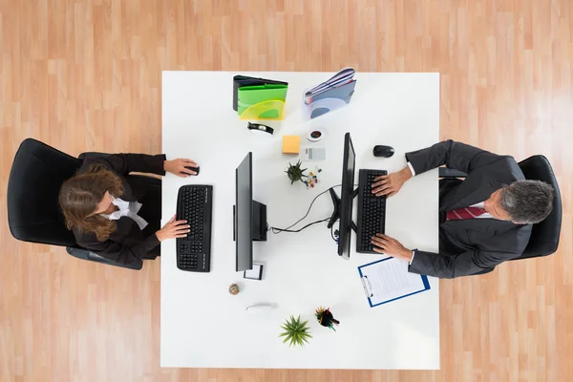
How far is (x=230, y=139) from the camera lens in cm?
205

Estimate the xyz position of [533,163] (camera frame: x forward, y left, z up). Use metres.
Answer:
(1.83, -1.22, 0.13)

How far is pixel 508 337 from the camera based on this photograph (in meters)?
2.77

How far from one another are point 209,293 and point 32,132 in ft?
6.87

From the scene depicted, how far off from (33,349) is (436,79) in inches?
134

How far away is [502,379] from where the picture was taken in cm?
276

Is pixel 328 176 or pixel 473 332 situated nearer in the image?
pixel 328 176

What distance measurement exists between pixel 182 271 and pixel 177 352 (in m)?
0.43

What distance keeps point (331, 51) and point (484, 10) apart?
4.14 feet

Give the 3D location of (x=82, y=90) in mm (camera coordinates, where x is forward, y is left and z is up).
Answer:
(2912, 1610, 796)

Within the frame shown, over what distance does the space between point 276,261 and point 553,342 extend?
2.34 meters

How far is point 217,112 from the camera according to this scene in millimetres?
2053

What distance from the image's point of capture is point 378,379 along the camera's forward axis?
9.09ft

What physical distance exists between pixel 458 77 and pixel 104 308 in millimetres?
3273

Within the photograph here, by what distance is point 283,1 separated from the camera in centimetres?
293

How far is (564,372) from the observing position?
2.77 metres

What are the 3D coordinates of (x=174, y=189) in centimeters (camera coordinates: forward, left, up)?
(204, 62, 1)

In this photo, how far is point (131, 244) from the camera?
207 centimetres

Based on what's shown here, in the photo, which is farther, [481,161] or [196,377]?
[196,377]

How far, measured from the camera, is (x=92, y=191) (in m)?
1.77

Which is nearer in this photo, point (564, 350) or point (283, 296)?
point (283, 296)
